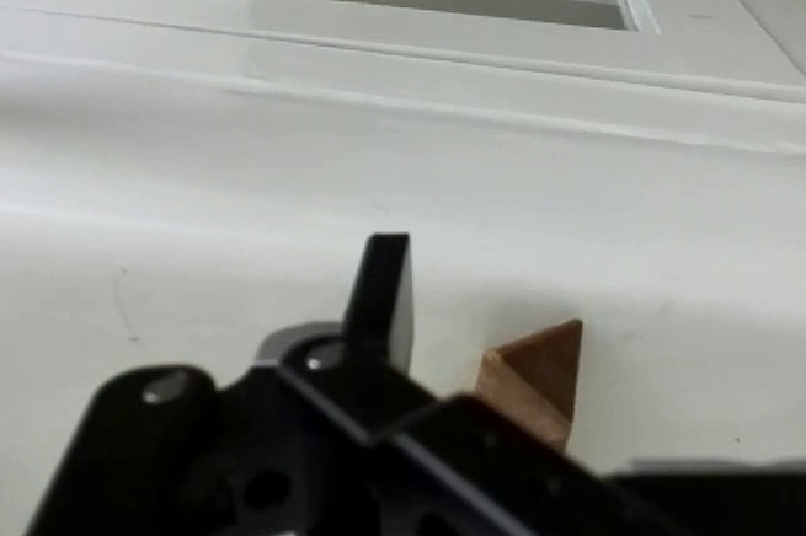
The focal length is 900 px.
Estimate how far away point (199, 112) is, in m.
0.259
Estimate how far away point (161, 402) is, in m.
0.104
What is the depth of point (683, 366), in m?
0.209
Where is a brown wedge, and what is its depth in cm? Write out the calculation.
Location: (539, 375)
Edge pixels: (477, 375), (576, 386)
Size in pixels = sqrt((576 - 477)**2 + (386 - 375)**2) = 100 px
Actual size ~ 2.2 cm
Depth = focal length * actual size / size in pixels = 900 * 2.2 / 100 = 19.8 cm
